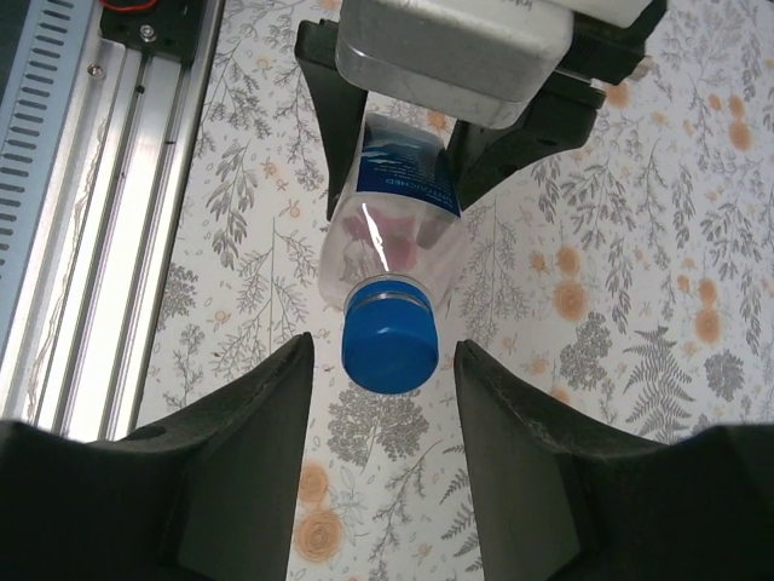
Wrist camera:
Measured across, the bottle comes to 0.052 m.
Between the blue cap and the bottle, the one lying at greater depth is the bottle.
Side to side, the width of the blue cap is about 0.029 m.
